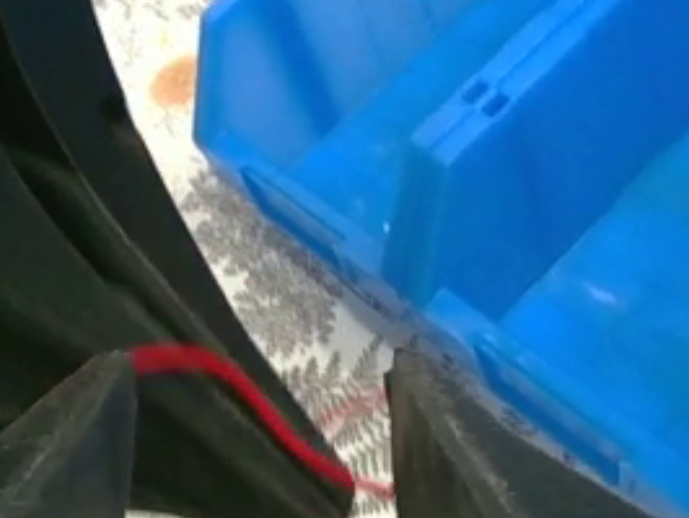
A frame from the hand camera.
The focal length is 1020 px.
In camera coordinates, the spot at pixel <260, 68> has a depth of 498 mm.
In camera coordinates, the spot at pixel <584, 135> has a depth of 428 mm.
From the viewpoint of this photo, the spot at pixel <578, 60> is 400 mm away.
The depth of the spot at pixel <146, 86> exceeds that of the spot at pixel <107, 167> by 472 mm.
